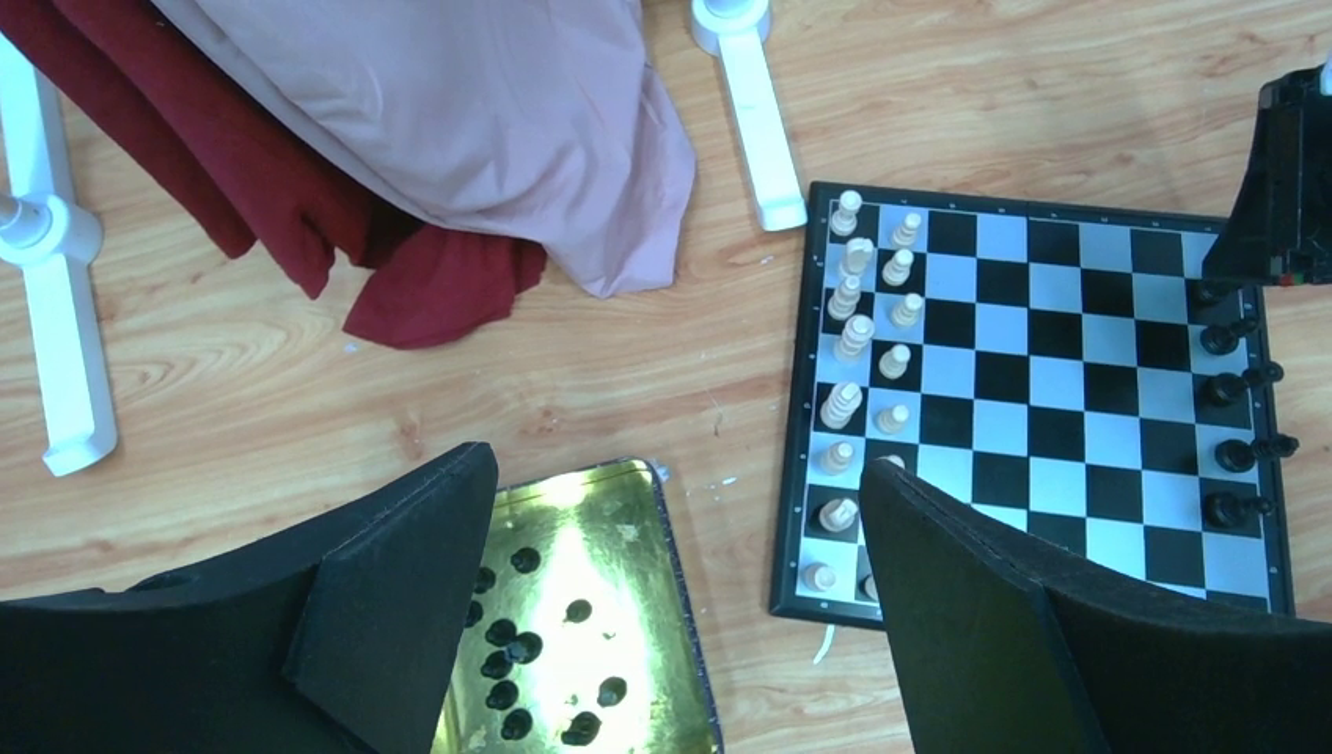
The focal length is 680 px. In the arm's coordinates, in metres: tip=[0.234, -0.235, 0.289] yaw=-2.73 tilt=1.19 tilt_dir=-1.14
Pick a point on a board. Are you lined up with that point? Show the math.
Board: pixel (1061, 431)
Going straight down, the gripper lands at: (702, 558)
Gap right in the image ≈ 0.212 m
Gap up in the image ≈ 0.074 m
Image right, in the arm's axes = (cos(yaw), sin(yaw)) = (cos(-2.73), sin(-2.73)) = (-0.916, -0.400)
Image up, in the arm's axes = (-sin(yaw), cos(yaw)) = (0.400, -0.916)
Move = gap right × image right + gap up × image up = 0.212 × (-0.916, -0.400) + 0.074 × (0.400, -0.916) = (-0.165, -0.153) m
Target = tip + move = (0.234, -0.235) + (-0.165, -0.153) = (0.069, -0.388) m
Length of the move = √((-0.165)² + (-0.153)²) = 0.225 m
Lined up (within 0.02 m)? 0.225 ≥ 0.02, so no
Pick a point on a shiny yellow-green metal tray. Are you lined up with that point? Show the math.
Shiny yellow-green metal tray: pixel (580, 674)
Going straight down, the gripper lands at: (702, 558)
Gap right in the image ≈ -0.070 m
Gap up in the image ≈ -0.066 m
Image right, in the arm's axes = (cos(yaw), sin(yaw)) = (cos(-2.73), sin(-2.73)) = (-0.916, -0.400)
Image up, in the arm's axes = (-sin(yaw), cos(yaw)) = (0.400, -0.916)
Move = gap right × image right + gap up × image up = -0.070 × (-0.916, -0.400) + (-0.066) × (0.400, -0.916) = (0.038, 0.088) m
Target = tip + move = (0.234, -0.235) + (0.038, 0.088) = (0.272, -0.147) m
Length of the move = √(0.038² + 0.088²) = 0.096 m
Lined up (within 0.02 m)? 0.096 ≥ 0.02, so no
